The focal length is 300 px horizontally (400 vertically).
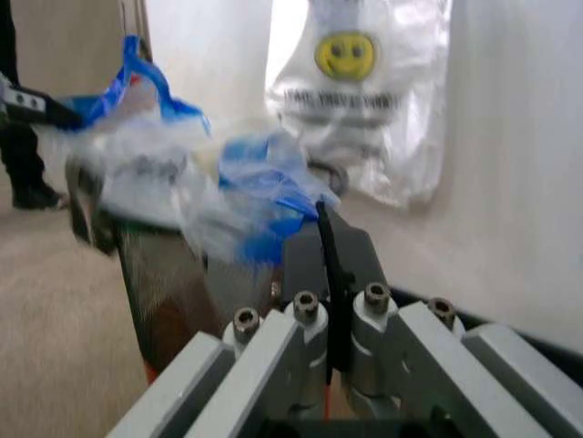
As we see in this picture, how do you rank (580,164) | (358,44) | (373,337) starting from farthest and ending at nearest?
(358,44) → (580,164) → (373,337)

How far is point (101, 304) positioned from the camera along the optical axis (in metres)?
0.662

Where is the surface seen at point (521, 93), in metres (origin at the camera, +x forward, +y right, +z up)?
(0.368, 0.294, 0.121)

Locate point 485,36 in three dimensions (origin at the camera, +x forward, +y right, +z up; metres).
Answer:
(0.382, 0.257, 0.181)

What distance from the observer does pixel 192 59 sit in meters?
0.802

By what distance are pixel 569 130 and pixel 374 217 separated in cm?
27.9

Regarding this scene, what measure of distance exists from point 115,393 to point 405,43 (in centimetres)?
58.4

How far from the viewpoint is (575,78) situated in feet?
1.107

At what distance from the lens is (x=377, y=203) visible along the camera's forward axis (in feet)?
1.767

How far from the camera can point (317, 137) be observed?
0.516 metres

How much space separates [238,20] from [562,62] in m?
0.570

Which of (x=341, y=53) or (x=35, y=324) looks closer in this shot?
(x=341, y=53)

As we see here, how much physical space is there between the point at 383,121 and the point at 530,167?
0.196 meters

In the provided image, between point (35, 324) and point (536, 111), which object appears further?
point (35, 324)

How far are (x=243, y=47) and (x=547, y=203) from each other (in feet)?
1.914

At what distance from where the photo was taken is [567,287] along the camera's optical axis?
37.9 cm

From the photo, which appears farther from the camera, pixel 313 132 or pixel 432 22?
pixel 313 132

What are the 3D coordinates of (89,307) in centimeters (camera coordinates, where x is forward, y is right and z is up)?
(65.5, -44.5, -14.3)

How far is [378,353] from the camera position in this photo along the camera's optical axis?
0.086 m

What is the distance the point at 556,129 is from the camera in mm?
354

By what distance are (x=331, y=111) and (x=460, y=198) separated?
8.92 inches

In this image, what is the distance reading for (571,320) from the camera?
1.268 feet

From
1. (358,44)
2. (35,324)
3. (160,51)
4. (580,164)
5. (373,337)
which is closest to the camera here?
(373,337)
